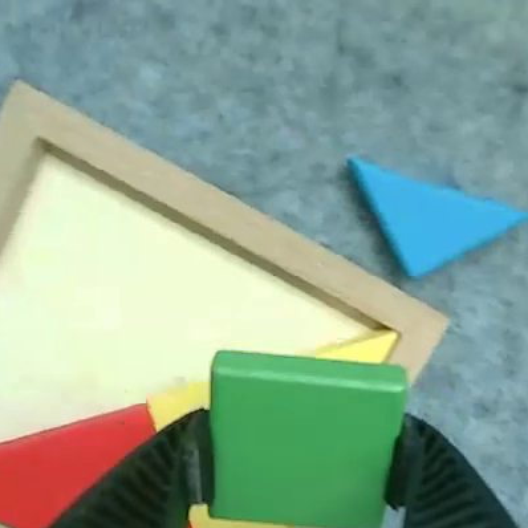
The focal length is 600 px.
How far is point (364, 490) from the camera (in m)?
0.12
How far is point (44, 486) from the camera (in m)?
0.16
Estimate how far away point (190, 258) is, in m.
0.15
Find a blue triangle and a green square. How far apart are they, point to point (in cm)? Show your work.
Blue triangle: at (430, 224), depth ~ 14.6 cm
Green square: at (304, 427), depth ~ 11.4 cm
Offset in the image plane ~ 5.4 cm
Depth offset = 14.6 - 11.4 = 3.2 cm
Straight-line distance = sqrt(offset in the image plane**2 + depth offset**2) = sqrt(5.4**2 + 3.2**2) = 6.3 cm
